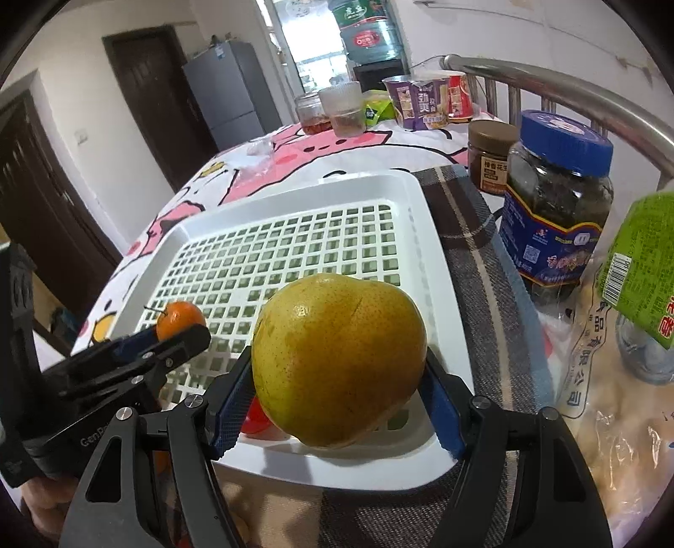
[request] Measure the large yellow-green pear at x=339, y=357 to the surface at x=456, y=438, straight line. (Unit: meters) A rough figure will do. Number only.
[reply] 0.05
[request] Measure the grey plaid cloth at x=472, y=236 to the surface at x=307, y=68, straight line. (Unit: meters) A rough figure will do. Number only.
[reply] 2.96
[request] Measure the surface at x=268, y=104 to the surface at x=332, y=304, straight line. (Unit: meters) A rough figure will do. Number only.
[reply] 2.67
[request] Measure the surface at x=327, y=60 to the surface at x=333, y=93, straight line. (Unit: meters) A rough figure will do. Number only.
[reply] 2.52
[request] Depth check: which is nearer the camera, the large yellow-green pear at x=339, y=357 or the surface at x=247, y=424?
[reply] large yellow-green pear at x=339, y=357
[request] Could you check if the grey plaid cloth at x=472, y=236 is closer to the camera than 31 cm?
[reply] Yep.
